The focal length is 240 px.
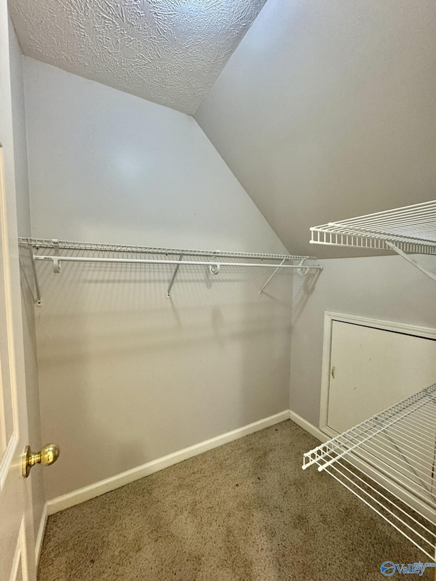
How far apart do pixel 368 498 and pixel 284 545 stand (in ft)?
2.38

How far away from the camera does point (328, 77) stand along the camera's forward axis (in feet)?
3.32

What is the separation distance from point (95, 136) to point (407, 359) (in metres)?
2.25

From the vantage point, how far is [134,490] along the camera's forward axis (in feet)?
5.11

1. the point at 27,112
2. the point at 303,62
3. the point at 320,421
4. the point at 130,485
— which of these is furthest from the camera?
the point at 320,421

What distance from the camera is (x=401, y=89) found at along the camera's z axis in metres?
0.90

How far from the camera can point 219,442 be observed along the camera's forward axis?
1.94 m

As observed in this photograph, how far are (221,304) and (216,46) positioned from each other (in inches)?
57.3

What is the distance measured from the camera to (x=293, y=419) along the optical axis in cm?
226

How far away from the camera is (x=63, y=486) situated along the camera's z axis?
143 centimetres

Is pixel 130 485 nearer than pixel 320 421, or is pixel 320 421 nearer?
pixel 130 485

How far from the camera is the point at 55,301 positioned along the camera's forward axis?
4.37 feet

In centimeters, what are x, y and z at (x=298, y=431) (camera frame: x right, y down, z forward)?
(71, 123, 213)

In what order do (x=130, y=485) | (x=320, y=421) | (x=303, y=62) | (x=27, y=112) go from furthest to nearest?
(x=320, y=421)
(x=130, y=485)
(x=27, y=112)
(x=303, y=62)

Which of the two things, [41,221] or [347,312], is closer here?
[41,221]

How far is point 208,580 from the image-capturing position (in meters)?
1.12

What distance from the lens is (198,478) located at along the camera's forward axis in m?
1.65

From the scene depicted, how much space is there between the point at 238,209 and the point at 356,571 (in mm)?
2116

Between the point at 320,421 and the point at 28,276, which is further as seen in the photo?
the point at 320,421

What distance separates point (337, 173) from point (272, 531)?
195cm

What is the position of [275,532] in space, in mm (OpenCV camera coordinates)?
(311, 1305, 1313)

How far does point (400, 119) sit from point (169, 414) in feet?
6.67

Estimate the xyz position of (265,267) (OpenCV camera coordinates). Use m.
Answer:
(0.40, -0.20, 2.05)
